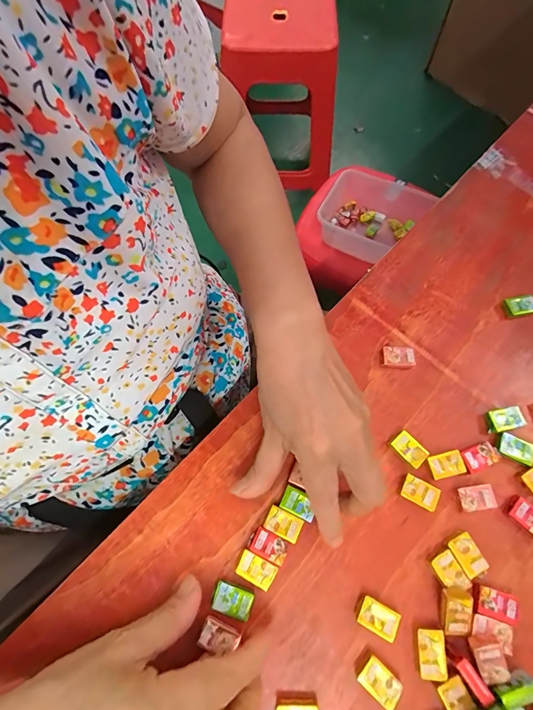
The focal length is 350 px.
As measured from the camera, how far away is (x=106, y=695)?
0.543 feet

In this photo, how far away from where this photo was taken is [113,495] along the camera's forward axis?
313 mm

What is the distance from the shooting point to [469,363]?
299 millimetres

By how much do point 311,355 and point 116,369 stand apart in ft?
0.400

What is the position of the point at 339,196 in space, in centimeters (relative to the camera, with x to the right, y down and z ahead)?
(15.4, -33.5, 74.2)

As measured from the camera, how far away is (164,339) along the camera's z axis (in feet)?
0.759

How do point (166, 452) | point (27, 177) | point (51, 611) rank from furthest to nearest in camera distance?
point (166, 452) > point (51, 611) > point (27, 177)

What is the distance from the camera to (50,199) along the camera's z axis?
0.496 feet

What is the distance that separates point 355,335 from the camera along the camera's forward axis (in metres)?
0.313

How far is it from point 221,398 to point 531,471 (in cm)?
26.4

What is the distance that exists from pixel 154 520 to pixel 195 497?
0.034m

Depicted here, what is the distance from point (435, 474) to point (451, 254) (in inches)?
8.14

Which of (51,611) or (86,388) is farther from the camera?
(51,611)

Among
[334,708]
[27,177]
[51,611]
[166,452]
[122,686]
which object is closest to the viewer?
[27,177]

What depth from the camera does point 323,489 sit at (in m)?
0.216

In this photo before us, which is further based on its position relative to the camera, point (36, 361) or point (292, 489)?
point (292, 489)

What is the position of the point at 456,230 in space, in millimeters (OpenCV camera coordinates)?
(188, -123, 348)

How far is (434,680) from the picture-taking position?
0.218m

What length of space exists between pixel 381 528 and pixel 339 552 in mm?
35

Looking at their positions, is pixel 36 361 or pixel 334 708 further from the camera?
pixel 334 708

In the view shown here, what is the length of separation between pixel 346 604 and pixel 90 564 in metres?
0.180

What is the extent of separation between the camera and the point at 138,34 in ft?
0.505

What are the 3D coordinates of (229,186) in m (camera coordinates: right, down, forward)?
(-0.028, -0.128, 0.267)
